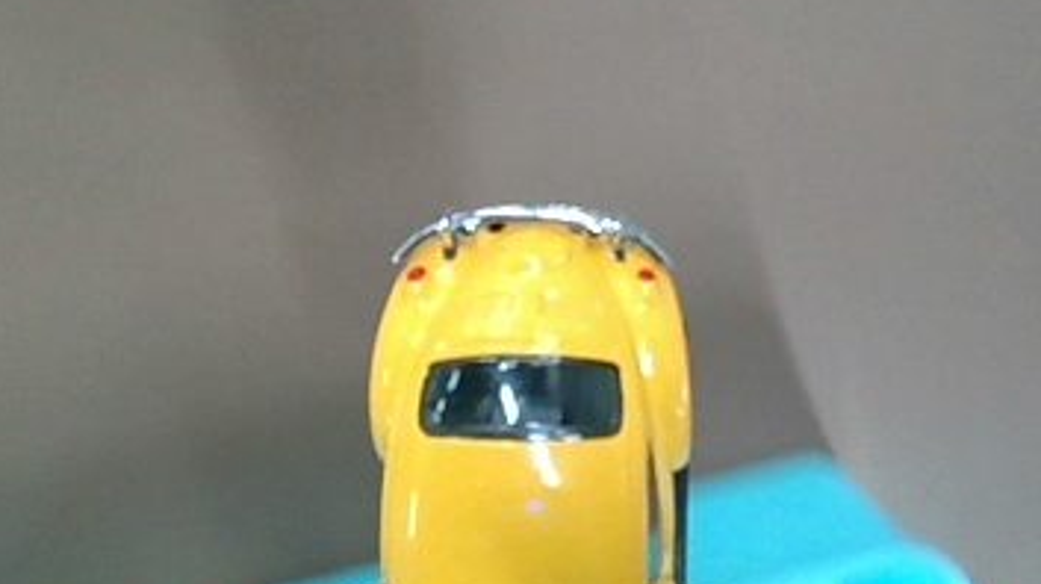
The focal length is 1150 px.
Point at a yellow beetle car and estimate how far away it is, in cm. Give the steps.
Position in the image: (526, 408)
Opposite edges: (381, 563), (682, 563)
Span in pixels = 682 - 381 = 301 px
Physical span ≈ 4.2 cm
Distance from the camera = focal length · physical span / span in pixels = 1150 · 4.2 / 301 = 16.0 cm
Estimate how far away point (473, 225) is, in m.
0.169
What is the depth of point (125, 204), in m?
0.329
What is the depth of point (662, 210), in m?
0.330
